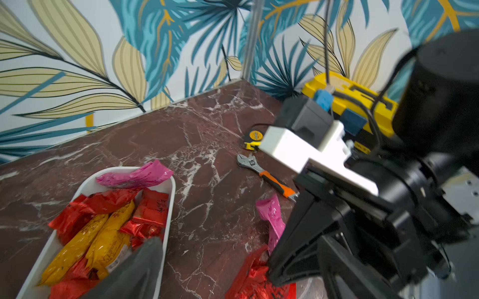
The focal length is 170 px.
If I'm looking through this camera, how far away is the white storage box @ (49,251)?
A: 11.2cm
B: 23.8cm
B
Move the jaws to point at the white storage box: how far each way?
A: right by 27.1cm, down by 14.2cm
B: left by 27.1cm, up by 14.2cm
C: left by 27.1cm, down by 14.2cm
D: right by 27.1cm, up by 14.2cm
C
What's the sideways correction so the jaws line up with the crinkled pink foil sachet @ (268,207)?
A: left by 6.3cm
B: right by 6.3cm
B
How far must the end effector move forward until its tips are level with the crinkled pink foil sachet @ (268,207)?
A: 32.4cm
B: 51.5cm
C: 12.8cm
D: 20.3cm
D
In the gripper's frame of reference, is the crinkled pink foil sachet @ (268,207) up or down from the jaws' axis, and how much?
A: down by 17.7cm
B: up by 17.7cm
A
